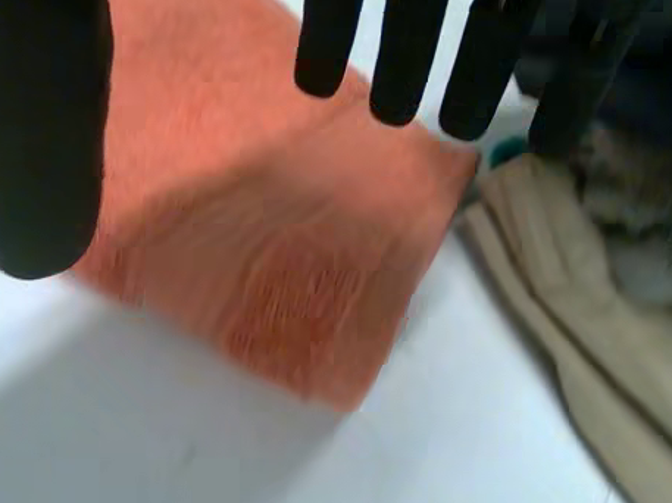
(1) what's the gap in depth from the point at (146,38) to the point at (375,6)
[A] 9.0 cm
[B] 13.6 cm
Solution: B
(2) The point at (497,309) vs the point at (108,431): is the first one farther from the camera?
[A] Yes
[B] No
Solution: A
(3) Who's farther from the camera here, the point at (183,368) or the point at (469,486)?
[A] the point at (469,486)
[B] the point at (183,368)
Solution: A
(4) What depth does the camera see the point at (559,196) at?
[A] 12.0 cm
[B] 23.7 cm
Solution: B
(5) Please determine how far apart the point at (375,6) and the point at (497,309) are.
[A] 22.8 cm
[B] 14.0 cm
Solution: A
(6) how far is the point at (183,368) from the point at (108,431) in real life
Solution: 3.0 cm
